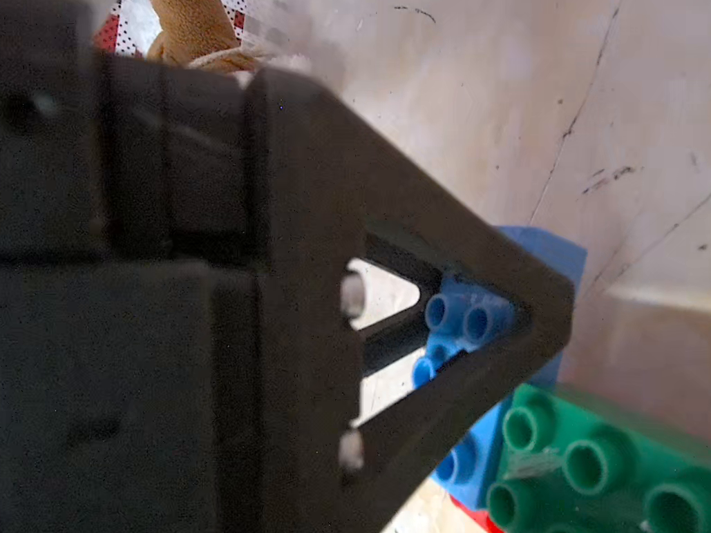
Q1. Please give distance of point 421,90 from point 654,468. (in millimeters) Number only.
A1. 190

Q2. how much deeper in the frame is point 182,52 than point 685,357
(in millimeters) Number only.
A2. 256

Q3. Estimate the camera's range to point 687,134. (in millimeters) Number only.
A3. 115

